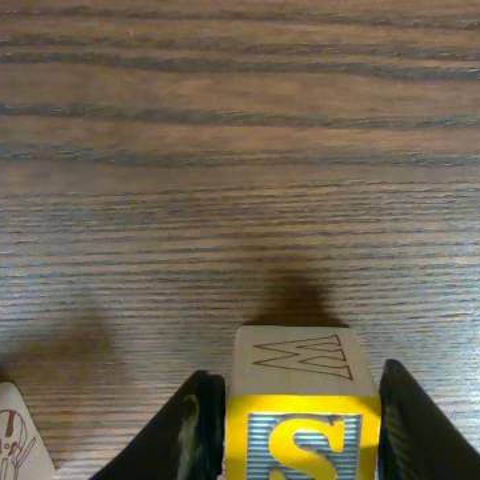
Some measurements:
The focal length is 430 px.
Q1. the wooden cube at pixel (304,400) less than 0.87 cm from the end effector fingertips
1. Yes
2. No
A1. 2.

